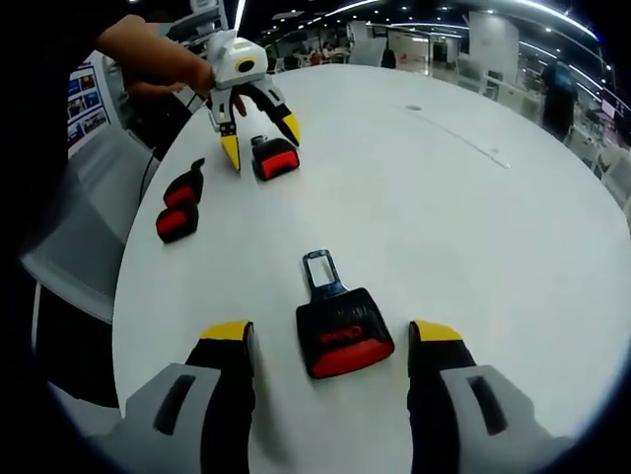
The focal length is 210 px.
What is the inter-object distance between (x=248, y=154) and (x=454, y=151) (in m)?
0.31

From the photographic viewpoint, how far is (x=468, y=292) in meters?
0.12

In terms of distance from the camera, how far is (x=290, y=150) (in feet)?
0.77

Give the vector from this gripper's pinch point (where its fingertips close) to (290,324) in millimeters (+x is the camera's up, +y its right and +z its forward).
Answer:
(1, -26, 4)

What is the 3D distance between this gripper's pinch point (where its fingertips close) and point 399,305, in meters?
0.05

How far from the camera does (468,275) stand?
0.13m

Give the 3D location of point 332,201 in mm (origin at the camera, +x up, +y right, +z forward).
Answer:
(30, 9, 200)

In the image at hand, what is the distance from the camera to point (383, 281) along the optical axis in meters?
0.14

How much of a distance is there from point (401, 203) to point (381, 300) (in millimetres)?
98

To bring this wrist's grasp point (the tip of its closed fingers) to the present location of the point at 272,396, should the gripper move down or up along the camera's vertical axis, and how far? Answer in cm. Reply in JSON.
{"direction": "down", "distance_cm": 3.9}

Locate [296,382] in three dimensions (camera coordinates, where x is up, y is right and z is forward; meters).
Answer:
(-0.091, -0.016, 0.103)

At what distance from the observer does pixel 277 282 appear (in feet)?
0.50

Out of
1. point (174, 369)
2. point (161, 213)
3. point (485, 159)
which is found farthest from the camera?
point (485, 159)

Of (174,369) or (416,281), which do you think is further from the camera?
(416,281)

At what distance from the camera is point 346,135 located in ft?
0.97

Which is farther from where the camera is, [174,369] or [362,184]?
[362,184]

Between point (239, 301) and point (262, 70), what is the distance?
288mm

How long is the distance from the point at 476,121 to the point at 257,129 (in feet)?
1.59

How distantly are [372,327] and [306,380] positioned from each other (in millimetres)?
53

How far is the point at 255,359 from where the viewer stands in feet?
0.37

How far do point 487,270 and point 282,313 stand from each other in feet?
0.53

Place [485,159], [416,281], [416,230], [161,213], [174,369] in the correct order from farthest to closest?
[485,159] → [161,213] → [416,230] → [416,281] → [174,369]

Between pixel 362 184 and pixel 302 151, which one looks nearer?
pixel 362 184

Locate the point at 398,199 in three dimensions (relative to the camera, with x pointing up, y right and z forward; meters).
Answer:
(0.031, 0.073, 0.190)

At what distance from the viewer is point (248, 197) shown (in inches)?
8.87

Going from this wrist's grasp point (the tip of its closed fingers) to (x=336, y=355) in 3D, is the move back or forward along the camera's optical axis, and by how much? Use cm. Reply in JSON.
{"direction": "back", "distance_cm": 2.9}

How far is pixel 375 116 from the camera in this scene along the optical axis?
1.139ft
